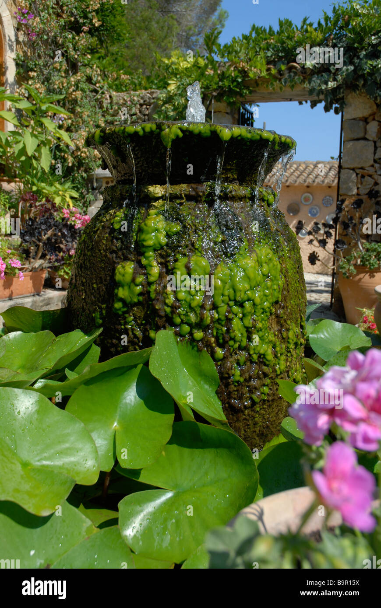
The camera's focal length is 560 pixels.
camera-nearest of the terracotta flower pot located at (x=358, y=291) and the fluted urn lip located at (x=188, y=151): the fluted urn lip
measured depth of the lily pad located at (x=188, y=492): 0.819 meters
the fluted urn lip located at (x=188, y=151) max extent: 0.377 meters
